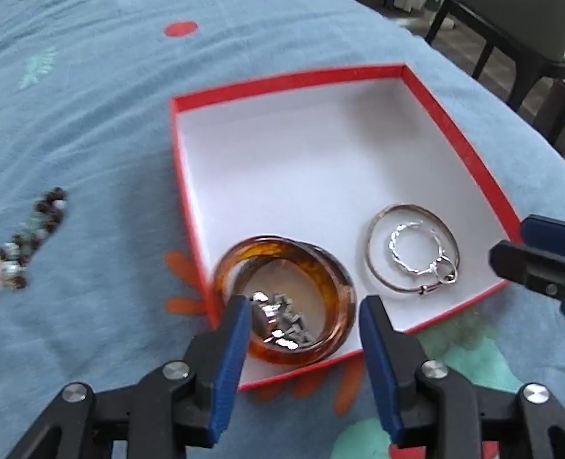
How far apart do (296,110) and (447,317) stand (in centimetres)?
19.9

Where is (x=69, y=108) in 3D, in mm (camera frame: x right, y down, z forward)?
(-214, -116, 285)

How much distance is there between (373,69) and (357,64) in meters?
0.080

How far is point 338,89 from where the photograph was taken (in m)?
0.277

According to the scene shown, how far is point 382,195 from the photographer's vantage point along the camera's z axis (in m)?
0.247

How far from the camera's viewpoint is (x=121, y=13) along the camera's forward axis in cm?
41.7

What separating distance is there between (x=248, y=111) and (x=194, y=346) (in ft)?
0.714

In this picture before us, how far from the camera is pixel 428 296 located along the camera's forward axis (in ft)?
0.689

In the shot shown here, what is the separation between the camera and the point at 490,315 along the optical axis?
195 mm

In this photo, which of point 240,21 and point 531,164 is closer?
point 531,164

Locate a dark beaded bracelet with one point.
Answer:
[28, 242]

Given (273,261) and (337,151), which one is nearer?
(273,261)

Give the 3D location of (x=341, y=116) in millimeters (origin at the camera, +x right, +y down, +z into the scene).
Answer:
(50, -96, 285)

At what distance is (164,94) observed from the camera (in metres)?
0.299

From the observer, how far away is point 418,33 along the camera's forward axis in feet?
4.761

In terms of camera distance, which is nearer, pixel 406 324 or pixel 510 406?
pixel 510 406

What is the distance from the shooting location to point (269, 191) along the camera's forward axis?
246 mm

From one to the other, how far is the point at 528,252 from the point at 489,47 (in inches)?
57.58
